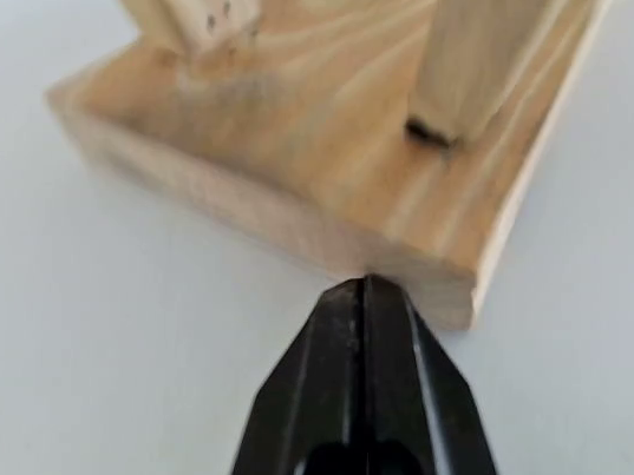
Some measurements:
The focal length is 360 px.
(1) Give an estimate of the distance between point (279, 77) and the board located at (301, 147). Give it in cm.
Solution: 3.5 cm
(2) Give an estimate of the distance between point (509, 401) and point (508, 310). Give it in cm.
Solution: 2.2 cm
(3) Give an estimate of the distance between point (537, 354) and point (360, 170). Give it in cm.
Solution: 6.1 cm
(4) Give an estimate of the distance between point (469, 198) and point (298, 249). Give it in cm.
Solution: 4.7 cm
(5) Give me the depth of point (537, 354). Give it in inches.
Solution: 3.1 in
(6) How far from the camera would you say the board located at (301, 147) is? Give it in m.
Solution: 0.100 m
